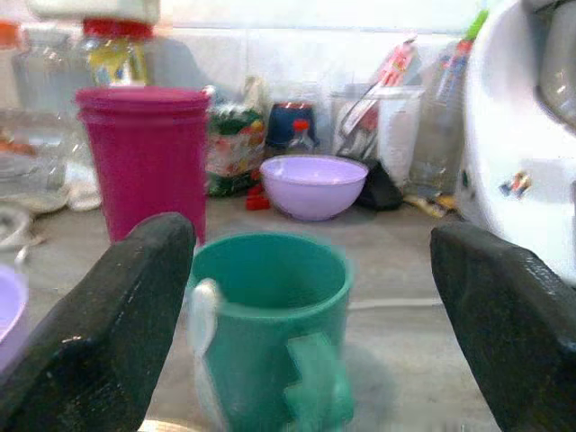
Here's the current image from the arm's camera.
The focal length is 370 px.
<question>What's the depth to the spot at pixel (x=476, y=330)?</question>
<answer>7.8 cm or so.</answer>
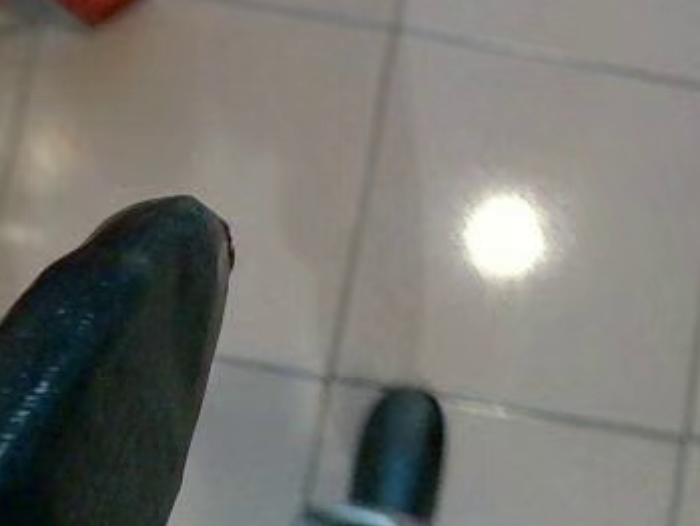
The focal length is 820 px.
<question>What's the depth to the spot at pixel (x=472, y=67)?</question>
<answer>65.8 cm or so.</answer>
